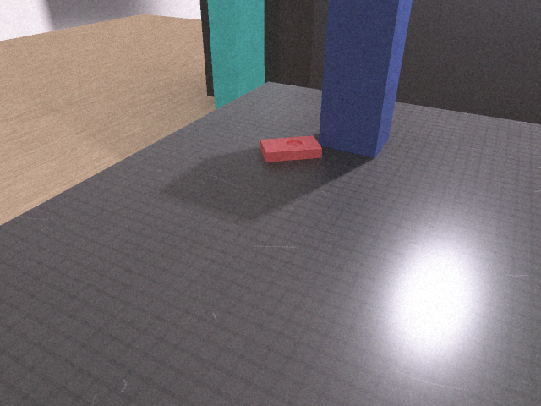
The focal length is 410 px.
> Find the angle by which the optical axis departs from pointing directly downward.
58°
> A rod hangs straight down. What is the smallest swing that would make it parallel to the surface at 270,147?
89°
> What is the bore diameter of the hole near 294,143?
20 mm
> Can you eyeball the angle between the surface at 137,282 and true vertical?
90°
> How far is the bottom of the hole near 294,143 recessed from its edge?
4 mm
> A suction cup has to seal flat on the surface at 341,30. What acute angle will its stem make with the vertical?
90°
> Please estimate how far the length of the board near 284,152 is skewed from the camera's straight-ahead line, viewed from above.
79°
